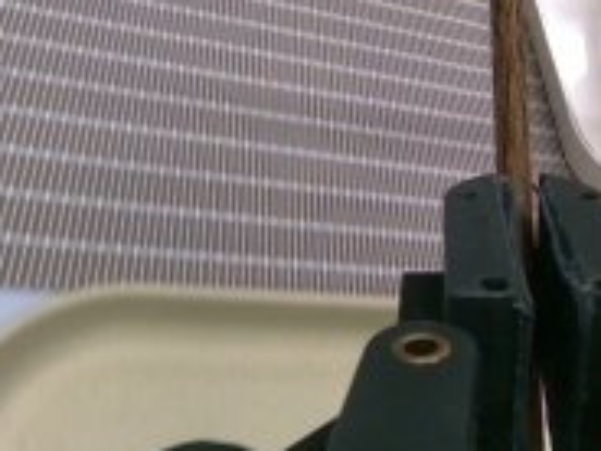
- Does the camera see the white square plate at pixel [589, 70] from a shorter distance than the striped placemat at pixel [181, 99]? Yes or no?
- No
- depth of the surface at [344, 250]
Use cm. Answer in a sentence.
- Seen from the camera, the surface at [344, 250] lies at a depth of 19.9 cm.
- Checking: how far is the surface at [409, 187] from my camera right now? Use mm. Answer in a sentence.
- The camera sees the surface at [409, 187] at a depth of 217 mm.
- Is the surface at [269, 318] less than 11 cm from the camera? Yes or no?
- No
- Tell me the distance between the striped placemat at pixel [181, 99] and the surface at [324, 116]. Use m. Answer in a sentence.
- Measured point to point, the striped placemat at pixel [181, 99] and the surface at [324, 116] are 0.043 m apart.
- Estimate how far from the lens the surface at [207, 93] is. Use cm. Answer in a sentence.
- The surface at [207, 93] is at a depth of 21.9 cm.
